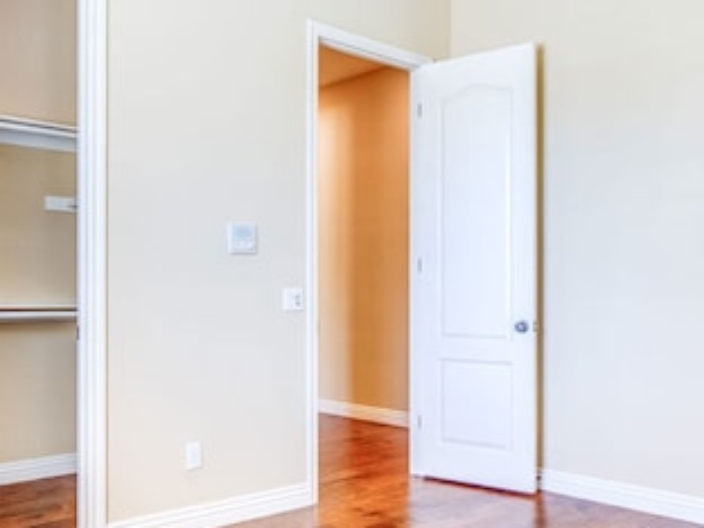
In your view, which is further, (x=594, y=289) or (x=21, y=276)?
(x=21, y=276)

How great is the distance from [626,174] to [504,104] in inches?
31.0

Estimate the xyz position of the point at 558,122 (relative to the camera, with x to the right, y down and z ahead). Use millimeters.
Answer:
(1124, -764, 4006)

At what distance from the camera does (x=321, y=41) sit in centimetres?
406

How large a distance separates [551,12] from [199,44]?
6.12 ft

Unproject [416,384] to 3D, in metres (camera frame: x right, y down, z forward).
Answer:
(0.39, 0.72, 4.44)

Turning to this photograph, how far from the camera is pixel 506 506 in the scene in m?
3.68

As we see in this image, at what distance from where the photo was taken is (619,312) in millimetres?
3664

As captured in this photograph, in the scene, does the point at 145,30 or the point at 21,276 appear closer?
the point at 145,30

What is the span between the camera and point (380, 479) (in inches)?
171

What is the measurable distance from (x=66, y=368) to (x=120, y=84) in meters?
2.05

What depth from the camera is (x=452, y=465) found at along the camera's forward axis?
4.21 m

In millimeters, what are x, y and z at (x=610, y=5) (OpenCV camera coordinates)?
(1331, -1328, 3785)

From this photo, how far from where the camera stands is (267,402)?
12.3 ft

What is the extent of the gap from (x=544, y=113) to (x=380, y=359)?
288cm

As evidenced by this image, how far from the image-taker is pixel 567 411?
391 cm

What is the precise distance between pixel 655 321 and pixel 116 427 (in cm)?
249

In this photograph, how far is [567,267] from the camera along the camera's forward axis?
3921mm

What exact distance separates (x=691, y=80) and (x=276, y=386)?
249cm

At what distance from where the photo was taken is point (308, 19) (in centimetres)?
398

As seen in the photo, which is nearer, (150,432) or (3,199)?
(150,432)
